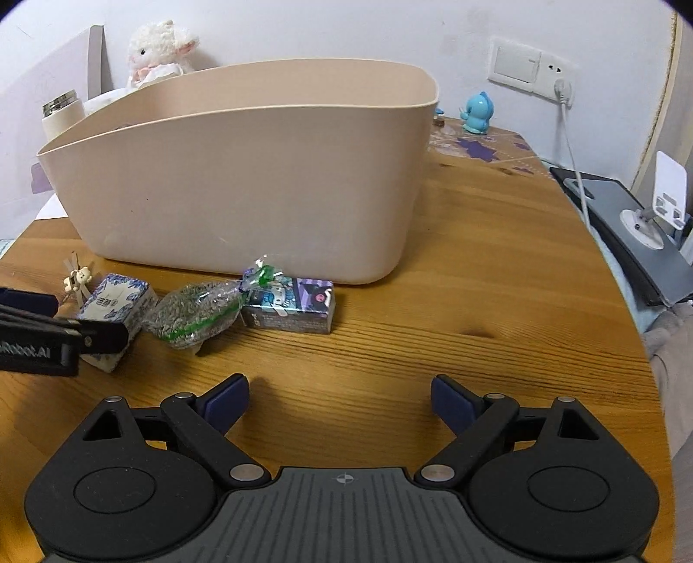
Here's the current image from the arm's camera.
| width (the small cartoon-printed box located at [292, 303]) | 1.2 inches |
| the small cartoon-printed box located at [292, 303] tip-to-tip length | 1.8 inches |
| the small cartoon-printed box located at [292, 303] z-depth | 6.7 inches |
